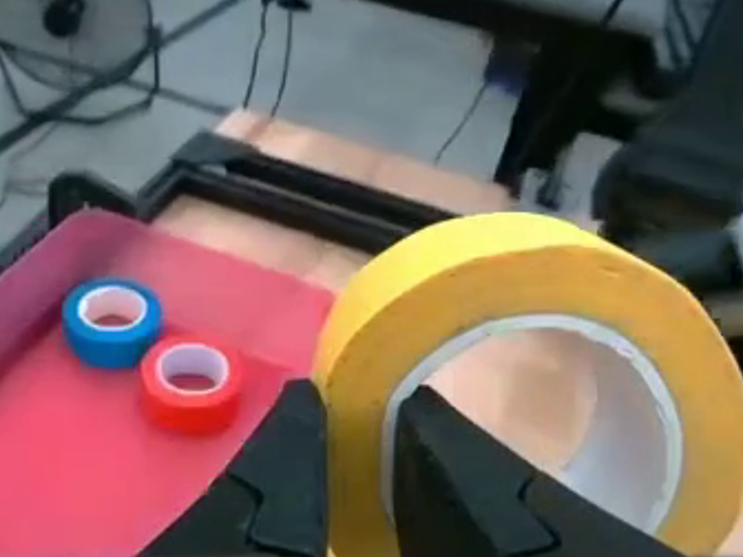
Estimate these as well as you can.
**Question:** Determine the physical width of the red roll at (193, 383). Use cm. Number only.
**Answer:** 5.6

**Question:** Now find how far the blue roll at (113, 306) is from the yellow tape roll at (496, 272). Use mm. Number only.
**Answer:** 399

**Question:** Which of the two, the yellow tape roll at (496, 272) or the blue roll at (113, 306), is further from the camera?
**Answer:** blue roll

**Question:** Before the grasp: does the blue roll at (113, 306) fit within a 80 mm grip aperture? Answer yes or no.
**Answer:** yes

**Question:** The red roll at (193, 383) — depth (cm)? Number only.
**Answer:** 44.0

